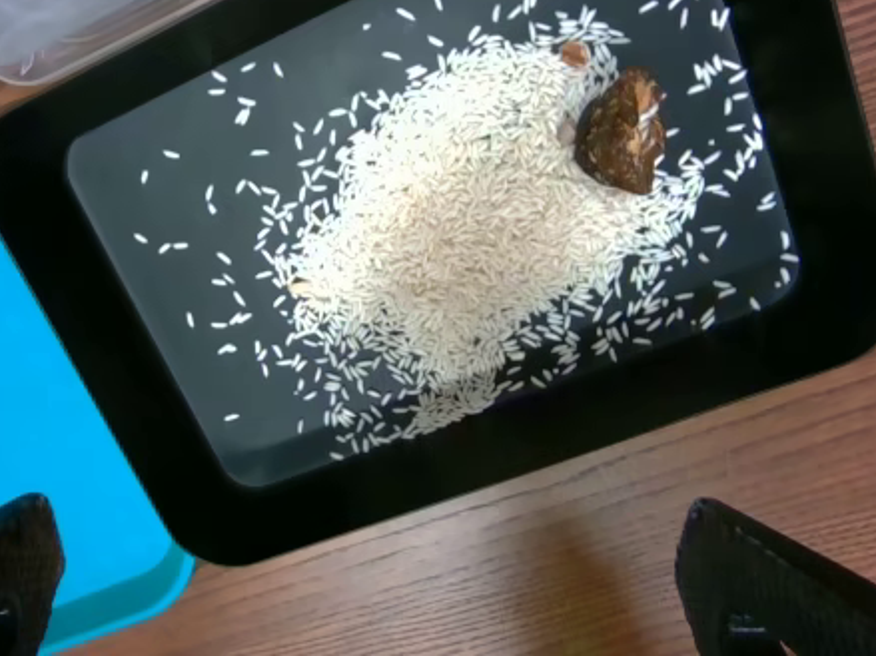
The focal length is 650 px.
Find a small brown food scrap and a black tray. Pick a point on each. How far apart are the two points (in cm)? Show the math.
Small brown food scrap: at (621, 126), depth ≈ 20.2 cm
Black tray: at (248, 505), depth ≈ 27.9 cm
Offset in the image plane ≈ 19.4 cm
Depth offset = 27.9 − 20.2 = 7.7 cm
Straight-line distance = √(offset in the image plane² + depth offset²) = √(19.4² + 7.7²) = 20.9 cm
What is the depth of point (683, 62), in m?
0.225
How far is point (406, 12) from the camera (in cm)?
22.9
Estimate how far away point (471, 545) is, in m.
0.285
